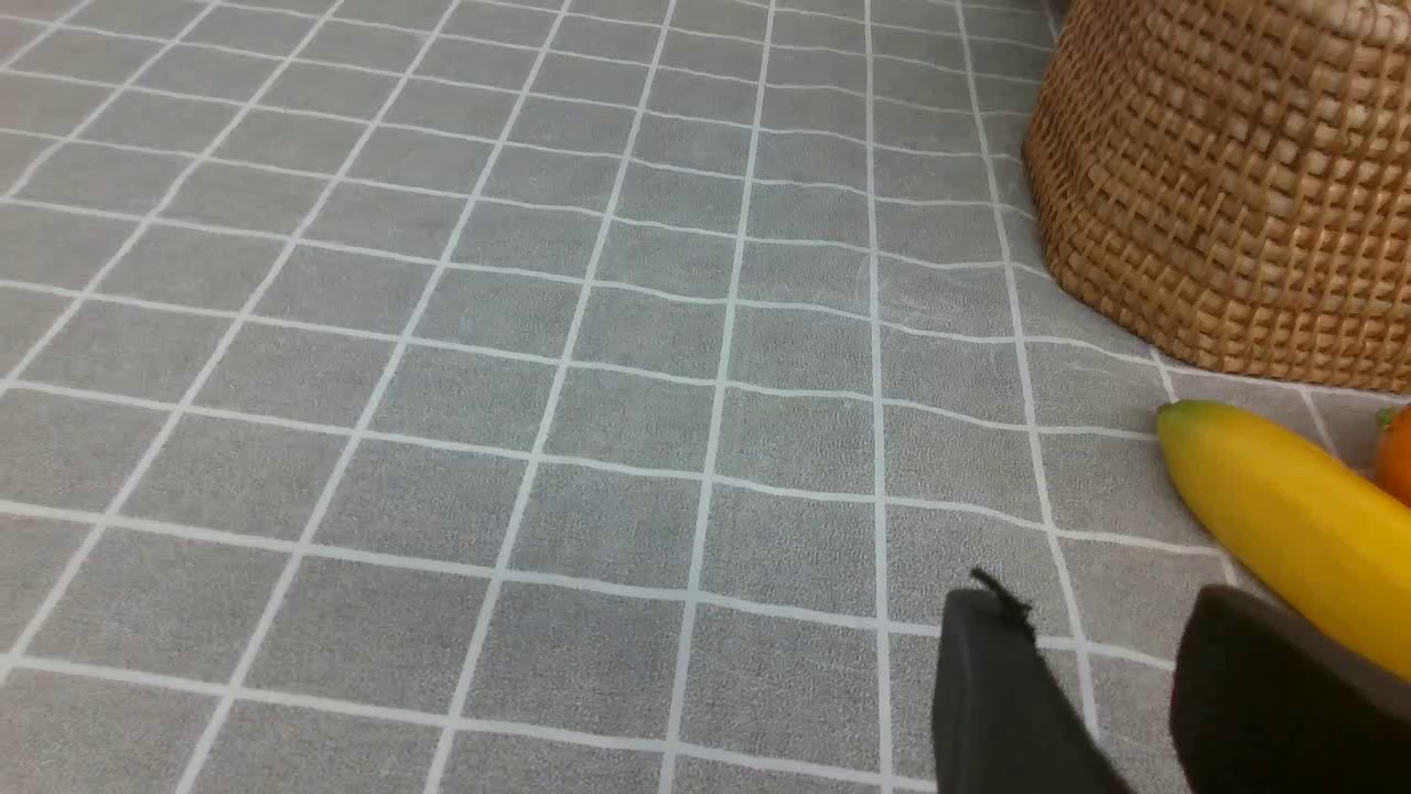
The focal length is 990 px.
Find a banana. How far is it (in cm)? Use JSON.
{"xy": [1310, 525], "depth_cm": 25.6}
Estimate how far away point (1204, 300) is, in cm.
32.9
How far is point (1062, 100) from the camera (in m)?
0.387
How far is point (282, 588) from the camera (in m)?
0.241
